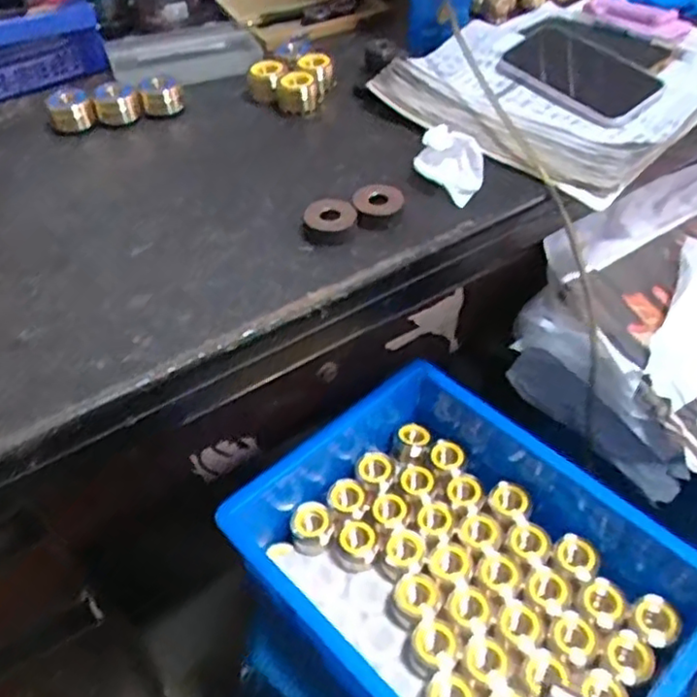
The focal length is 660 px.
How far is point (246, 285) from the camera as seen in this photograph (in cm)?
47.4

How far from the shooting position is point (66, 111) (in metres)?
0.607

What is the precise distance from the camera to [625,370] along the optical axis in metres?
0.577

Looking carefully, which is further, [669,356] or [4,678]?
[4,678]

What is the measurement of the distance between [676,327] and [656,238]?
0.457 ft

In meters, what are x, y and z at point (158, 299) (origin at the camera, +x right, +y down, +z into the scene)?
(-0.135, -0.035, 0.466)

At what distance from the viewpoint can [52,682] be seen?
72.7 centimetres

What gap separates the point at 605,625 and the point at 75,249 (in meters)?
0.516

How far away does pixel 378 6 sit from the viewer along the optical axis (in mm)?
818

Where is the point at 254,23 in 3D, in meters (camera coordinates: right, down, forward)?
(-0.106, -0.369, 0.747)

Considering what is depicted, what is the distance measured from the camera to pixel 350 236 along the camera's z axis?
1.603 feet

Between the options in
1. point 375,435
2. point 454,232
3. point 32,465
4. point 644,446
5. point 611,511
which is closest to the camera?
point 32,465

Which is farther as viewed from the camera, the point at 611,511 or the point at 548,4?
the point at 548,4

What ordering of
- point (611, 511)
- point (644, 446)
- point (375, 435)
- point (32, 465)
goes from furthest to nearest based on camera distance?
point (375, 435) → point (644, 446) → point (611, 511) → point (32, 465)

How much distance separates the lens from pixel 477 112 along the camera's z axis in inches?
23.04

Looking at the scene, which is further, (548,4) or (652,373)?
(548,4)

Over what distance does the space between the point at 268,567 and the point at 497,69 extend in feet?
1.666

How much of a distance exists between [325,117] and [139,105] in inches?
6.99

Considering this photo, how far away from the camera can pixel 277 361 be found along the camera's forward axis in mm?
478

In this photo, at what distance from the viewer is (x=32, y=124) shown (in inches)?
25.21

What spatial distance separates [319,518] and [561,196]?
357mm

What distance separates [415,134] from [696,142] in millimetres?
282

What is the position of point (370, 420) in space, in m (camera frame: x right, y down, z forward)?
(0.023, 0.075, 0.684)
